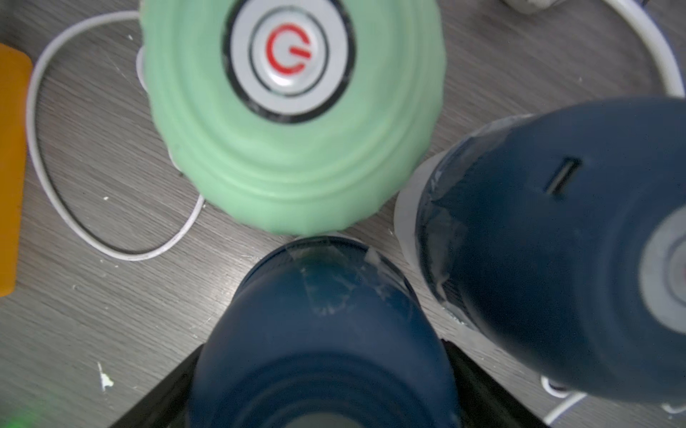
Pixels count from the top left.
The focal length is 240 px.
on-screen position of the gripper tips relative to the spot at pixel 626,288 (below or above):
below
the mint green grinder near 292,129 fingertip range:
0.081 m
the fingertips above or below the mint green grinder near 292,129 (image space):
below
